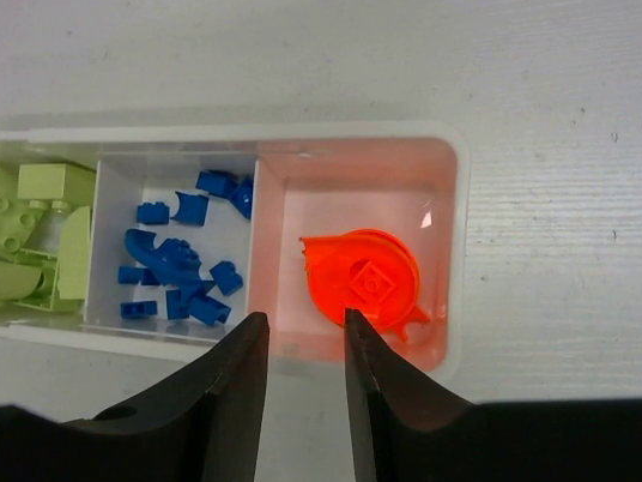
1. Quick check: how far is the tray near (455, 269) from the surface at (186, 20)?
220 mm
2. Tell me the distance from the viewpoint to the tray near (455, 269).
168 mm
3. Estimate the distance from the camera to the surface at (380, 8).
251 mm
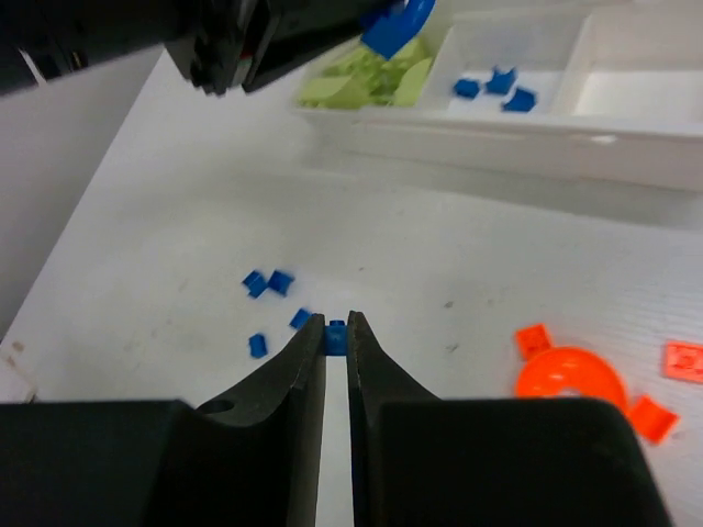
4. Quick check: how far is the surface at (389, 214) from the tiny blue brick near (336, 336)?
183 mm
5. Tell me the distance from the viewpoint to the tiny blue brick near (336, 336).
143 mm
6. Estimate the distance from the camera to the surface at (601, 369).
197 mm
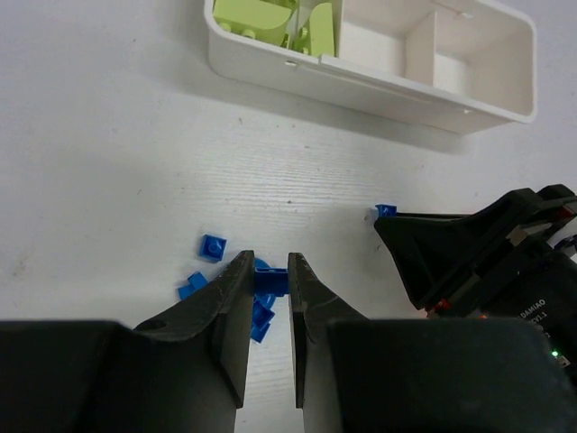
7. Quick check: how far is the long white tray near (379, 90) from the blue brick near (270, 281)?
179 mm
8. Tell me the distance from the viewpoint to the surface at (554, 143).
391 mm
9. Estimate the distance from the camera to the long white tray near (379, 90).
261 mm
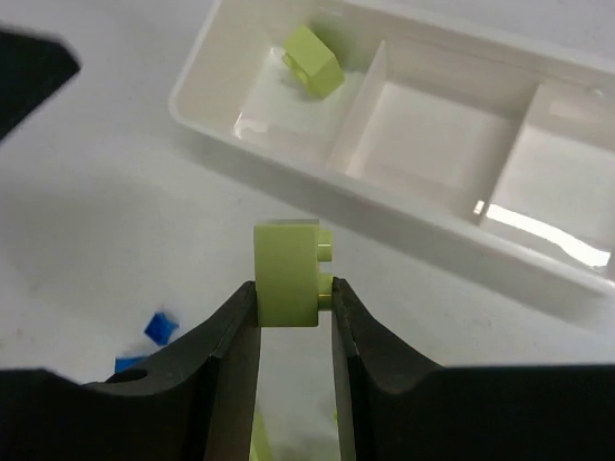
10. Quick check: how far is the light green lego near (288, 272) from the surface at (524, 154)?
184 mm
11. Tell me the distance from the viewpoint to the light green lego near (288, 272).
133 mm
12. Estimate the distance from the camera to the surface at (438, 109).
268 mm
